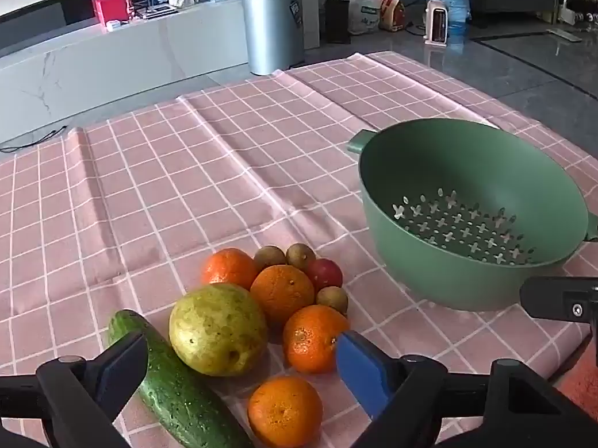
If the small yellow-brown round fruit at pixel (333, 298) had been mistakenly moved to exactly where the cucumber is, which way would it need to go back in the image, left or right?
Right
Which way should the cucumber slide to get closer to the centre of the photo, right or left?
Right
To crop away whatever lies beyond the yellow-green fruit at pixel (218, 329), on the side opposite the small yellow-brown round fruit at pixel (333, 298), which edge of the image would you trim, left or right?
Left
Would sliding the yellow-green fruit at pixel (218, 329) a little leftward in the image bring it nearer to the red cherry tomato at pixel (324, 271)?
No
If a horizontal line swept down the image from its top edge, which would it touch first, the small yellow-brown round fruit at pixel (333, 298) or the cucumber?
The small yellow-brown round fruit
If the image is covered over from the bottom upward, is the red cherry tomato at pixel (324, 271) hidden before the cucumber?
No
